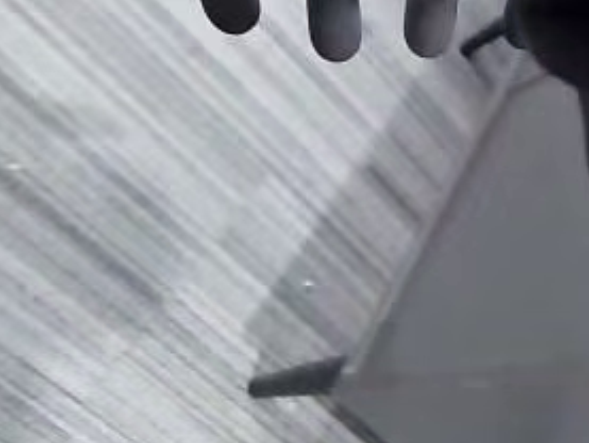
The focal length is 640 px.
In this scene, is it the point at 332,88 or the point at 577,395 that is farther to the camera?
the point at 332,88

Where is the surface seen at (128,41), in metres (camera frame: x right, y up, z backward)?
(-0.167, 0.188, -0.711)

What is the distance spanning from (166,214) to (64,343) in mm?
142

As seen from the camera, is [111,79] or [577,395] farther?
[111,79]

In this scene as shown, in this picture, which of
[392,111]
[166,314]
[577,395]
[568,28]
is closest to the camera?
[568,28]

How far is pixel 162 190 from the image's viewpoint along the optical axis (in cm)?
70.4

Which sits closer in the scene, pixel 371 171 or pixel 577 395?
pixel 577 395

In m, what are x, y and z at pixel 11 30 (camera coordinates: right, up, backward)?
(-0.253, 0.179, -0.661)

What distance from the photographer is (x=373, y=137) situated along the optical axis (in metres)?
0.845

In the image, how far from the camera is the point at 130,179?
0.690 meters

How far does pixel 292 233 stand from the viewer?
76.4cm

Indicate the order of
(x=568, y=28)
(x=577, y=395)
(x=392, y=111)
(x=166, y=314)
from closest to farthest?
1. (x=568, y=28)
2. (x=577, y=395)
3. (x=166, y=314)
4. (x=392, y=111)

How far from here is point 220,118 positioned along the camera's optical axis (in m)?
0.747

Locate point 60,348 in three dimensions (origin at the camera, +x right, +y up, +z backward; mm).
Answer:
(-191, -103, -642)

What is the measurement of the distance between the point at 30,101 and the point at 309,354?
37.2 centimetres

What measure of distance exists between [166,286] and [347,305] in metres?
0.206

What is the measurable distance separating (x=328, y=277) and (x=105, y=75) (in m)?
0.320

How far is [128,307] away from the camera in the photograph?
26.48 inches

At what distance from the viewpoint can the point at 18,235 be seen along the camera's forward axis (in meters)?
0.640

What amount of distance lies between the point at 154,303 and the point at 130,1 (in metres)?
0.313

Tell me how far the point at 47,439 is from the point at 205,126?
31.5 centimetres

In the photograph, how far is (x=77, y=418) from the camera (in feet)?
2.095

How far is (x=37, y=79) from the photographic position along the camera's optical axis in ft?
2.180
